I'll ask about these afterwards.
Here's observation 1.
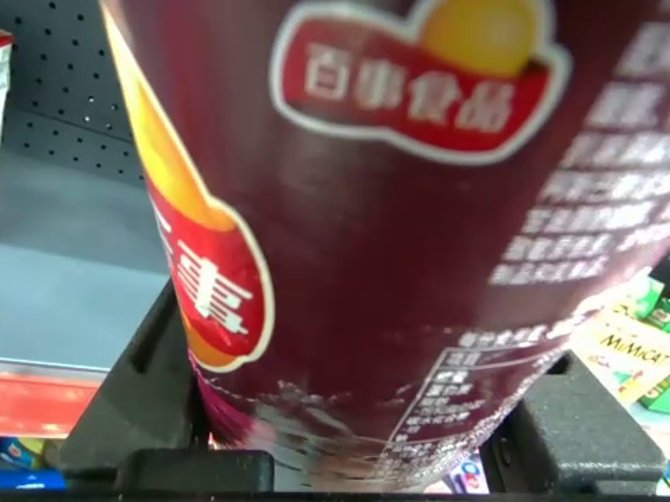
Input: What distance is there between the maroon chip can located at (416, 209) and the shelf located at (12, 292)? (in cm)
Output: About 35.9 centimetres, straight-line.
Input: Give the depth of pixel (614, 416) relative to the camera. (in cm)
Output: Its depth is about 8.2 centimetres.
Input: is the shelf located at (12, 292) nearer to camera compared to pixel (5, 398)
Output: no
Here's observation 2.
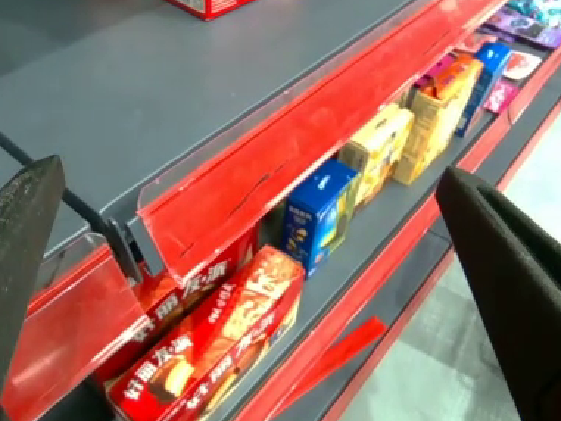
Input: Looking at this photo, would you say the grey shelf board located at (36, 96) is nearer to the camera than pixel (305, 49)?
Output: yes
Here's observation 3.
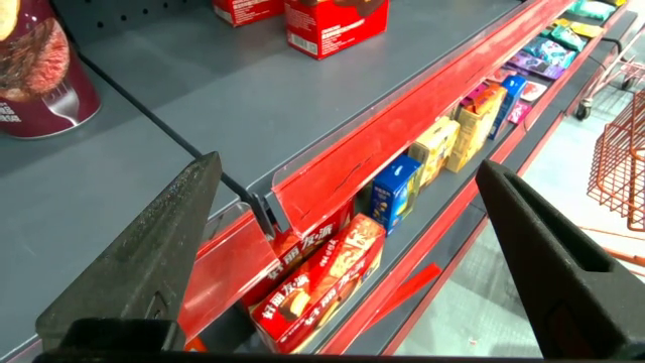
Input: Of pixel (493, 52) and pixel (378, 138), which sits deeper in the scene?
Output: That would be pixel (493, 52).
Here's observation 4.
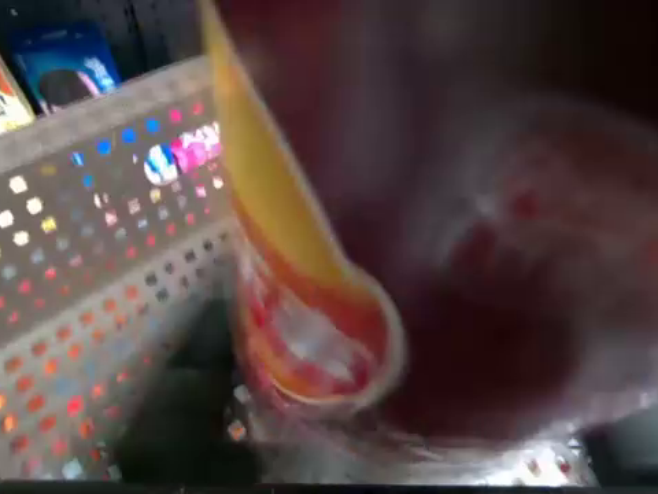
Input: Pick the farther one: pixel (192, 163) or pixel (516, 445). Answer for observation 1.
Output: The more distant is pixel (516, 445).
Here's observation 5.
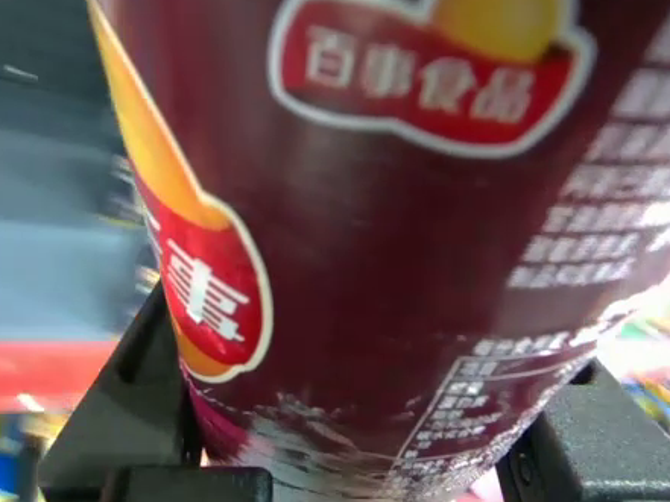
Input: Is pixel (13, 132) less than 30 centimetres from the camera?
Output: no
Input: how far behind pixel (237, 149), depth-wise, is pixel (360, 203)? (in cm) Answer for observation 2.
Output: Roughly 50.8 centimetres farther from the camera.
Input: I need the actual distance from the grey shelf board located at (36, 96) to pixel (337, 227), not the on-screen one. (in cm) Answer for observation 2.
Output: Looks like 48.7 centimetres.
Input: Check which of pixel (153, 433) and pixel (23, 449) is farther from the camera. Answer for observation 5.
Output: Looks like pixel (23, 449).
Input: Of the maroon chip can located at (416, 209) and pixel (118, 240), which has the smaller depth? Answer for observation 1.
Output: Pretty sure it's the maroon chip can located at (416, 209).
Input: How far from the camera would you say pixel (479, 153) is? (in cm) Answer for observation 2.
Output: Looks like 88.9 centimetres.
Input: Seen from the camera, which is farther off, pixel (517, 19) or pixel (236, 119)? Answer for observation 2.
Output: Pixel (517, 19) is the more distant one.
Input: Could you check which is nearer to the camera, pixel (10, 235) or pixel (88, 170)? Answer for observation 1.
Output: pixel (10, 235)
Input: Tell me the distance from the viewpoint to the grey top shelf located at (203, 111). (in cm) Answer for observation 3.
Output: It's about 24.0 centimetres away.
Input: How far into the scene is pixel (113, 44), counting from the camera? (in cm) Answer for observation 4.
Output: Its depth is about 56.8 centimetres.
